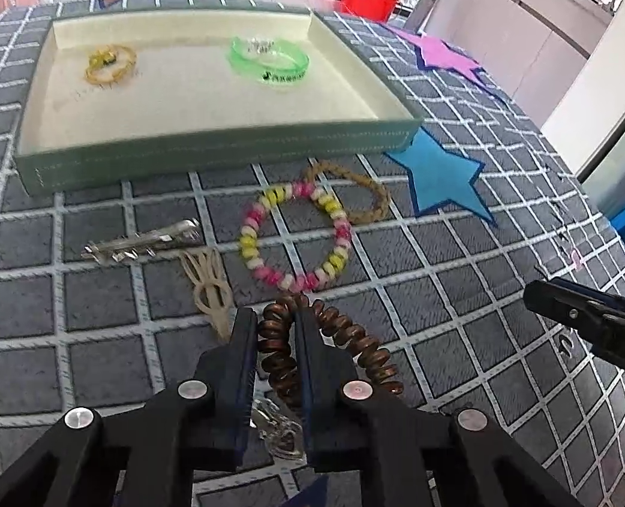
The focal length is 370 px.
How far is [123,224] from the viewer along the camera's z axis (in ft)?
0.606

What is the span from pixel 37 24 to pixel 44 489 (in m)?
0.459

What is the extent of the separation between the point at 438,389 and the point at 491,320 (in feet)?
0.231

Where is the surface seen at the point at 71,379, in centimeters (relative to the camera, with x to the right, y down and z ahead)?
(-10.5, 5.9, 13.3)

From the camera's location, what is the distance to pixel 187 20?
0.984 ft

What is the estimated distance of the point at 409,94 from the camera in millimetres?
373

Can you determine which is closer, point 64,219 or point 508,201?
point 64,219

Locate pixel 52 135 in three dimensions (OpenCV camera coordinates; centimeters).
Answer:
(-17.6, -7.9, 19.7)

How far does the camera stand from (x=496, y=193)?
31.5 cm

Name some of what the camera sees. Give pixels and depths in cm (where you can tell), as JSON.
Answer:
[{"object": "pink-and-yellow bead bracelet", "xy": [297, 233]}, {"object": "green tray", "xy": [212, 158], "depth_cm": 21.6}, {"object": "beige cord", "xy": [207, 286]}, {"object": "yellow bracelet", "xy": [110, 62]}, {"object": "green wristband", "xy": [269, 59]}, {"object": "silver hair clip", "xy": [141, 241], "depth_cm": 18.1}]

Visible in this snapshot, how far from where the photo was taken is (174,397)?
0.074 metres

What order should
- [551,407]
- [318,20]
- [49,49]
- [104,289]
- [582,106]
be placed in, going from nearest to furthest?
[104,289], [551,407], [49,49], [318,20], [582,106]

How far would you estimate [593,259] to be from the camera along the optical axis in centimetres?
32.0

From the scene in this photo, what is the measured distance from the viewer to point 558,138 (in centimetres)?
122.4

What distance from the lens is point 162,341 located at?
0.521ft

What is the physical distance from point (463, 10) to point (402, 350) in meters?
2.186

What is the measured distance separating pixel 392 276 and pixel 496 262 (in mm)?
101

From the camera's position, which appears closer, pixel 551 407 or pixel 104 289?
pixel 104 289
